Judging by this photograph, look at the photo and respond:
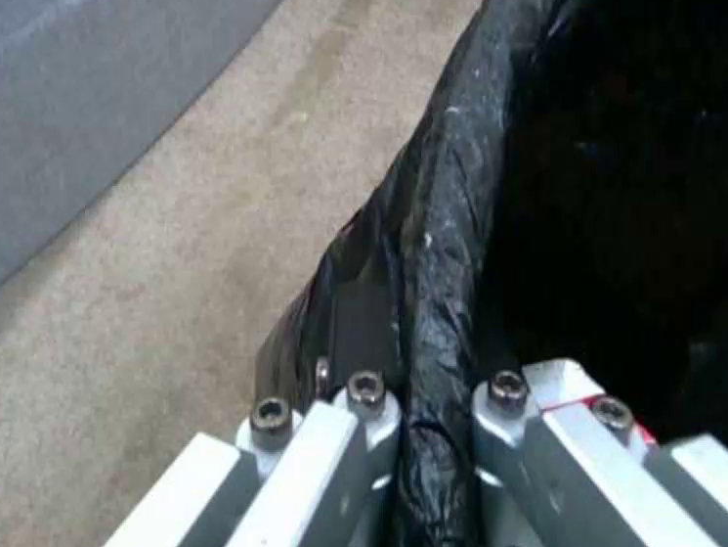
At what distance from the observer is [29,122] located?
425mm

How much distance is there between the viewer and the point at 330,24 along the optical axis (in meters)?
0.727

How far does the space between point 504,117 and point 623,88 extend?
0.100 metres

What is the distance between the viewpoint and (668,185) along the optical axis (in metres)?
0.201

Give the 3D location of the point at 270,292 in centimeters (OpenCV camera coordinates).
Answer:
(-9.8, 1.5, 50.4)

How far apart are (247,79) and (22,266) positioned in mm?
318

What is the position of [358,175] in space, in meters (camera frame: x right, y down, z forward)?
(-0.007, -0.091, 0.594)

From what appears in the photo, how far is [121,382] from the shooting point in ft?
1.452

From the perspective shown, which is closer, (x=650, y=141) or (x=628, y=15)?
(x=628, y=15)

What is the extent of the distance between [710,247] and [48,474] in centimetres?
48.0

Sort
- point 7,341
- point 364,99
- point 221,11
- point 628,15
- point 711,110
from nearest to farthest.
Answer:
point 628,15 → point 711,110 → point 7,341 → point 221,11 → point 364,99

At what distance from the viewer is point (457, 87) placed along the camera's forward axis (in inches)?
4.41

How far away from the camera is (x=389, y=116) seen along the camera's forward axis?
0.649m

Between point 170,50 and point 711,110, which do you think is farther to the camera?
point 170,50

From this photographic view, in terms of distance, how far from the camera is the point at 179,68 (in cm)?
56.1

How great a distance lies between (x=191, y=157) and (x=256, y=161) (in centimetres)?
7.8

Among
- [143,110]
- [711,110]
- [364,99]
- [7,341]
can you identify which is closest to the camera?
[711,110]

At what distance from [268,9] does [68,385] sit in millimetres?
470

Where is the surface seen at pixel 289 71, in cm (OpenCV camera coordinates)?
(-10.3, -21.1, 66.7)

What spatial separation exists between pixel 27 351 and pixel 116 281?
0.298ft

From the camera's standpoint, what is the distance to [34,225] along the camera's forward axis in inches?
18.57

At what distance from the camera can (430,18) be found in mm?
765

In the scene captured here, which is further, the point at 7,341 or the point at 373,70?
the point at 373,70
